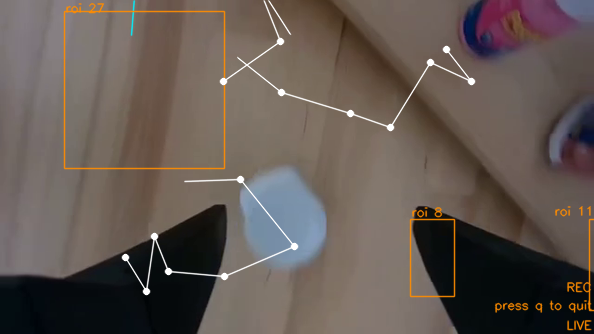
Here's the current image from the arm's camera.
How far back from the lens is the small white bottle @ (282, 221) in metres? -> It's about 0.144 meters away.
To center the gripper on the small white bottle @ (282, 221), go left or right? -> For the small white bottle @ (282, 221), it's left.
